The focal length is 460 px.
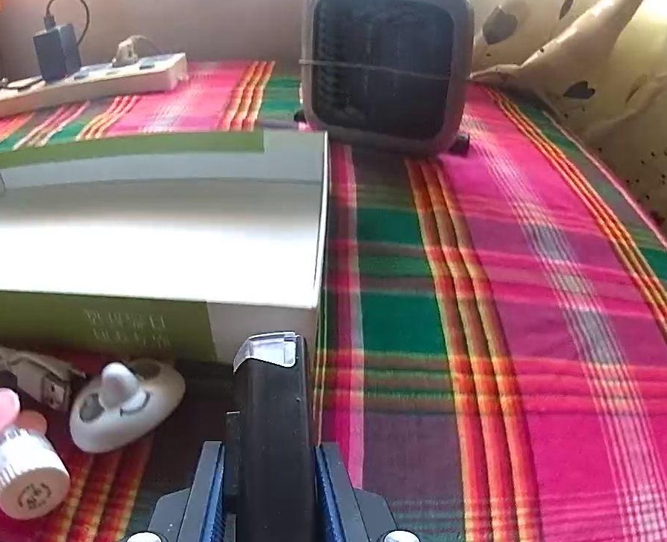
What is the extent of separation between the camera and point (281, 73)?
0.494 metres

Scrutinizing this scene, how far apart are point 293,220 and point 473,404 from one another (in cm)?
13.6

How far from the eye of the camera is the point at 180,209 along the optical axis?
25.4cm

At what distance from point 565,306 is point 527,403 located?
7.3 cm

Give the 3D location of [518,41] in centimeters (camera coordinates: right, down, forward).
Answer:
(23.4, -28.8, 48.4)

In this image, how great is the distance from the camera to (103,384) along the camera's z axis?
13.4 cm

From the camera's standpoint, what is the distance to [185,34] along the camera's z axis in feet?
1.876

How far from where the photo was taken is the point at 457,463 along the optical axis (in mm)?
149

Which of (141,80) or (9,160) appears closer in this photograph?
(9,160)

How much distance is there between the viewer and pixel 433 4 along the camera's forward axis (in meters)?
0.255

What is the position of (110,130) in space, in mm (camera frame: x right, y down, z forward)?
(-189, -130, 355)

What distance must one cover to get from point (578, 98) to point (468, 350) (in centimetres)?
48.8

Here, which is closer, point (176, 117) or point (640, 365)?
point (640, 365)

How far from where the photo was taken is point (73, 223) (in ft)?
0.797

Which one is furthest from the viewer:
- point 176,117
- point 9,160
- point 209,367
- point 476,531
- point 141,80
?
point 141,80

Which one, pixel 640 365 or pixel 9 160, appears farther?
pixel 9 160

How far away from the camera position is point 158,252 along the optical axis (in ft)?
0.736

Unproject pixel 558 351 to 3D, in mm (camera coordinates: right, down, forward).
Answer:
(107, 33, 194)

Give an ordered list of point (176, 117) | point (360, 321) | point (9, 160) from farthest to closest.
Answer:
point (176, 117), point (9, 160), point (360, 321)

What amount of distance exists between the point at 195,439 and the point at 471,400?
10.6 centimetres

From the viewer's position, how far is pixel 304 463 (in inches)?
3.77

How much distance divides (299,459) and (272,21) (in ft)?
1.997

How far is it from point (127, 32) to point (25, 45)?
186mm
